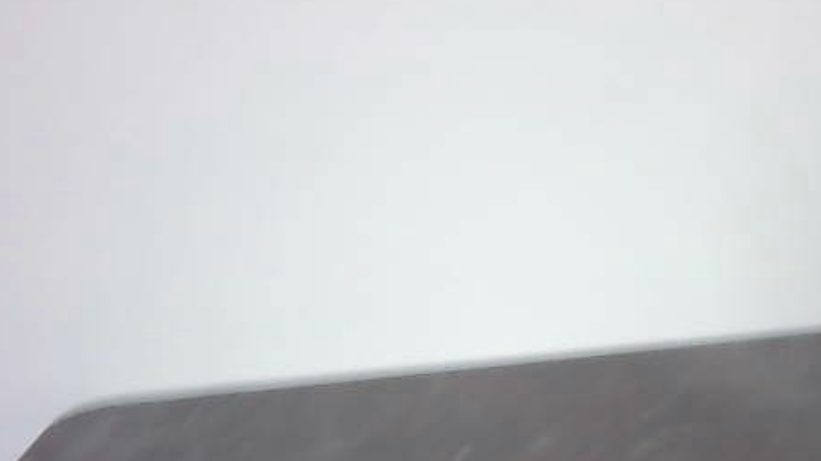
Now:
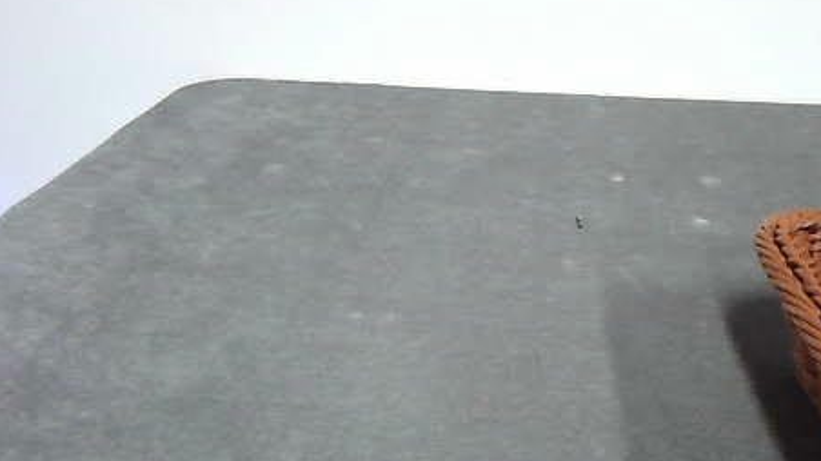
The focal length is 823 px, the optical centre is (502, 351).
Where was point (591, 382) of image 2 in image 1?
out of view
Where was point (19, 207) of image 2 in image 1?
out of view
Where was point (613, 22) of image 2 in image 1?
[441, 312]
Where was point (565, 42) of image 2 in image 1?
[404, 332]
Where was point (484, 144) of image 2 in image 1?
[344, 436]
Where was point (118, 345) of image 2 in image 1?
out of view
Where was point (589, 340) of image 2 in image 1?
out of view
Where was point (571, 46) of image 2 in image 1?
[409, 334]
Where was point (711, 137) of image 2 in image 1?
[536, 398]
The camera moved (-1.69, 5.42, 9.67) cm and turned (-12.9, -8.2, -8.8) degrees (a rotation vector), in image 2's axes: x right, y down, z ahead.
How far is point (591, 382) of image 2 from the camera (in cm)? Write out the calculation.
In image 1: out of view, so can't triangulate
Depth by eye ≈ 36.3 cm
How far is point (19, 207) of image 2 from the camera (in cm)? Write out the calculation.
In image 1: out of view, so can't triangulate
Depth by eye ≈ 49.0 cm
